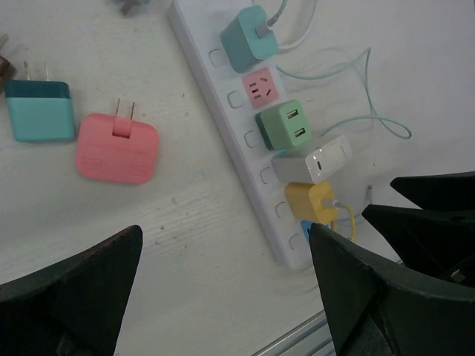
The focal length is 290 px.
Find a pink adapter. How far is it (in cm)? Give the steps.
Position in the image: (117, 147)
Endpoints: (79, 135), (157, 146)
Size in pixels = √((157 - 79)² + (146 - 135)²) = 79 px
Real size ≈ 6.4 cm
Distance from the camera = focal length · real size / size in pixels = 290 · 6.4 / 79 = 23.5 cm
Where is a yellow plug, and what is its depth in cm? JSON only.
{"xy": [304, 196], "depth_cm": 28.1}
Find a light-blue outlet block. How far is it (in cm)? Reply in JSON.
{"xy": [245, 47], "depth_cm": 24.4}
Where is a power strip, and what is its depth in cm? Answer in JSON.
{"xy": [198, 21], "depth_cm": 26.4}
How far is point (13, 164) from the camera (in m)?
0.229
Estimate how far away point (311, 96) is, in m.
0.357
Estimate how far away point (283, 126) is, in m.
0.256
